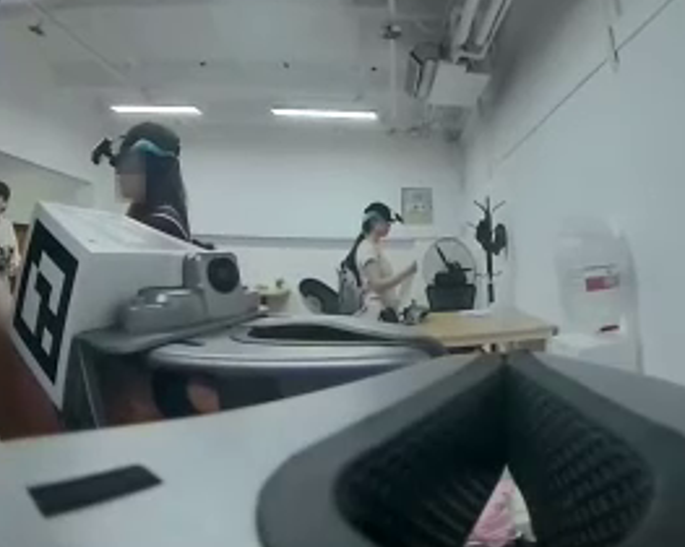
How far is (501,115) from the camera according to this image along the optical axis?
3.142m

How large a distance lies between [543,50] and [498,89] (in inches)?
45.94

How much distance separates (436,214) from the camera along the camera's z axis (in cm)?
543.1

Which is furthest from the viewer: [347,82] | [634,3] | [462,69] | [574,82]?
[347,82]

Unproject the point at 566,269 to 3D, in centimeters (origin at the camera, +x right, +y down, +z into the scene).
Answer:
(89.3, 2.2, 145.6)

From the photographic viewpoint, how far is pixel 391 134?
17.701ft

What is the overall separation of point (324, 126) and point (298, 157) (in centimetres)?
57.2

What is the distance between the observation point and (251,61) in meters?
4.379

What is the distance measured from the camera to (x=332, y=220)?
563.2 cm

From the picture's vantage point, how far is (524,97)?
8.163 ft

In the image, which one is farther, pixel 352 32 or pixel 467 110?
pixel 467 110

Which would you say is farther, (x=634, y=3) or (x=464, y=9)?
(x=464, y=9)

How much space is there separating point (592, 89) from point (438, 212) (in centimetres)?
393.9

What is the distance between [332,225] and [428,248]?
1.416 meters

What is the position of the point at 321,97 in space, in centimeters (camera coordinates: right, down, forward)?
(-35.4, -212.4, 473.3)

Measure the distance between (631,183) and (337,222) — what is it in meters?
4.535

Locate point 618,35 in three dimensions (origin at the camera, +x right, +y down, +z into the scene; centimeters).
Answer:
(113.0, -99.5, 117.7)

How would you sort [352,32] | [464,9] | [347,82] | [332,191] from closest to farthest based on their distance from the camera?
[464,9]
[352,32]
[347,82]
[332,191]

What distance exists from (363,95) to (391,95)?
1.939 feet

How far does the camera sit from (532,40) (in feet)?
7.209

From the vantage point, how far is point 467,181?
4956 millimetres

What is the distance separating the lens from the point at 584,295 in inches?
55.26

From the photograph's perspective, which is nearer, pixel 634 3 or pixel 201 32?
pixel 634 3
